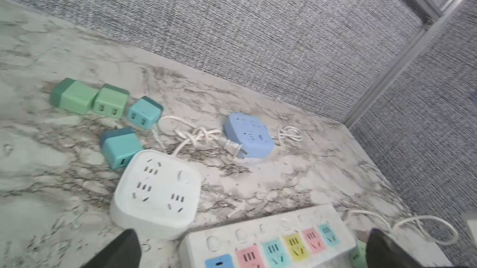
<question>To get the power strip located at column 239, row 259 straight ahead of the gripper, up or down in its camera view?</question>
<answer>Down.</answer>
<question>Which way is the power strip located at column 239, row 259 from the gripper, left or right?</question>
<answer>Left.</answer>
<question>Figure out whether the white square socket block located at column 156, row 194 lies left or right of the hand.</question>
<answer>Left.</answer>
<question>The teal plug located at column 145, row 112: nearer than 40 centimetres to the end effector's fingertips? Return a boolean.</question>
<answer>True</answer>
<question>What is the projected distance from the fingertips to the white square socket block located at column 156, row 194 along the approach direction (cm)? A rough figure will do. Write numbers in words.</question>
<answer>Fourteen centimetres.</answer>
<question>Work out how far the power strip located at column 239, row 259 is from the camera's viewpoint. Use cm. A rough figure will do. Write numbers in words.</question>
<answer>Twenty-seven centimetres.</answer>
